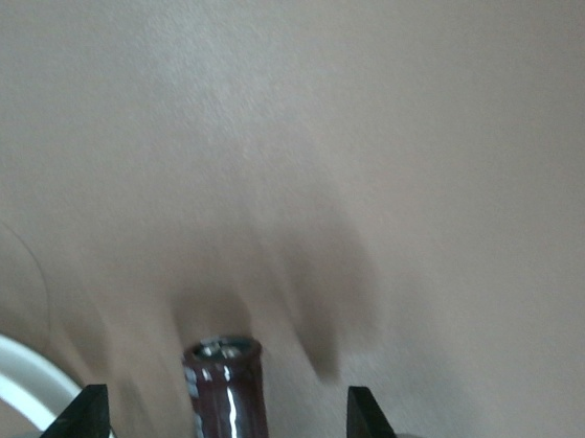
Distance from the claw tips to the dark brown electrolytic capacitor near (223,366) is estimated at 3 centimetres.
